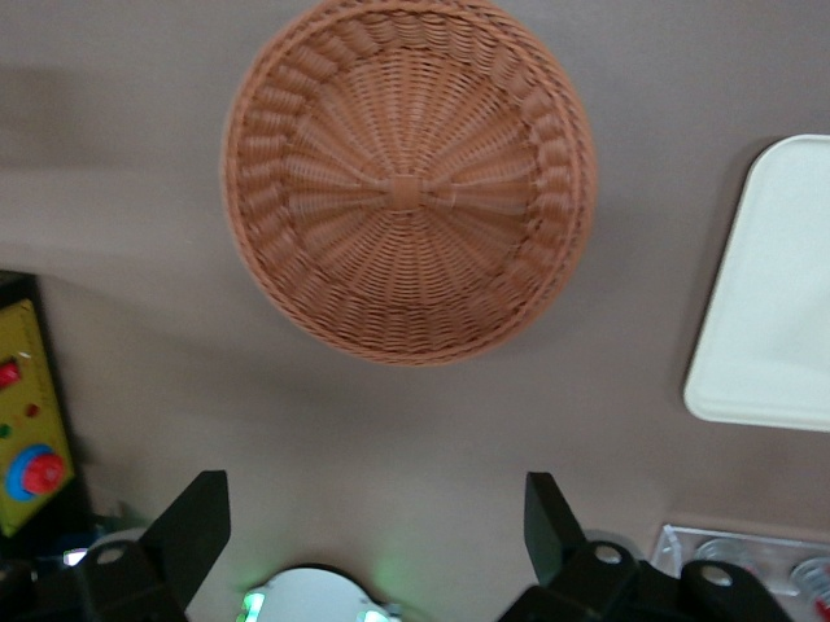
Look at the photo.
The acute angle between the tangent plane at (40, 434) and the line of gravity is 0°.
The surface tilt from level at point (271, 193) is 56°.
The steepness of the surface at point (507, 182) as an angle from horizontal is 3°.
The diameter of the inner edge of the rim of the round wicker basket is 27cm.
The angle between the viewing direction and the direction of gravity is 24°.
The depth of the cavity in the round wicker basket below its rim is 5cm.
